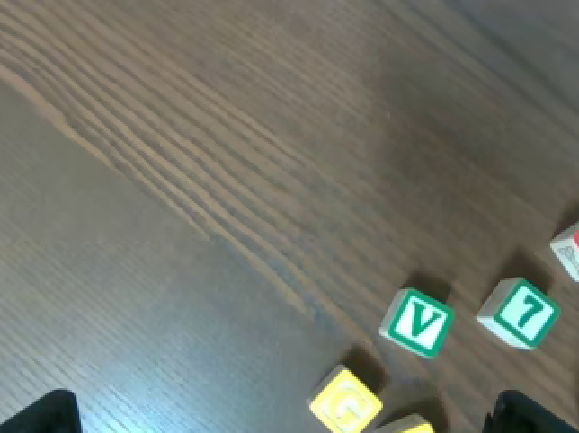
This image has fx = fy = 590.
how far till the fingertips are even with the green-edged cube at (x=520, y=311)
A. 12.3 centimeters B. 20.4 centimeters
B
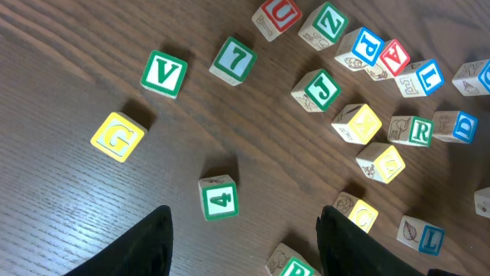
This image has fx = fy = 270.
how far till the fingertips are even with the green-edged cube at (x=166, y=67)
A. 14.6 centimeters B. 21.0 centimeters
A
